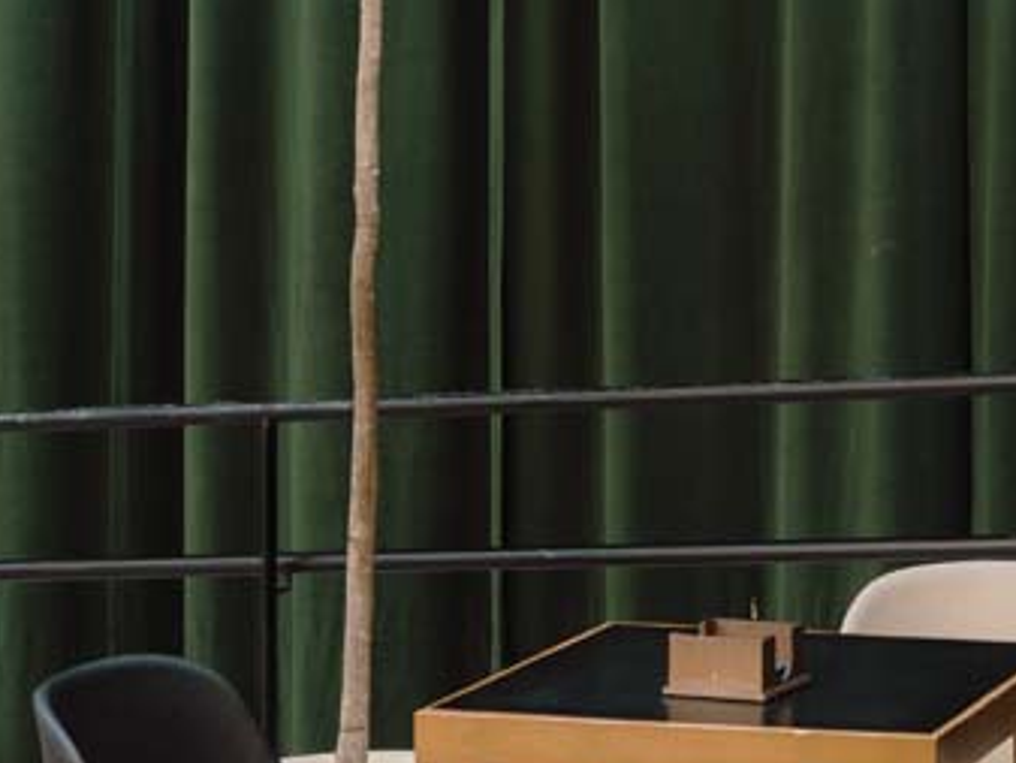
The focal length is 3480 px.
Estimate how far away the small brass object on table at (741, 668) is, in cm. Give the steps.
Opposite edges: (663, 668), (803, 668)
True size ~ 11.5 cm
Size in the image = 803 - 663 = 140 px
Distance = focal length * true size / size in the image = 3480 * 11.5 / 140 = 285.9 cm
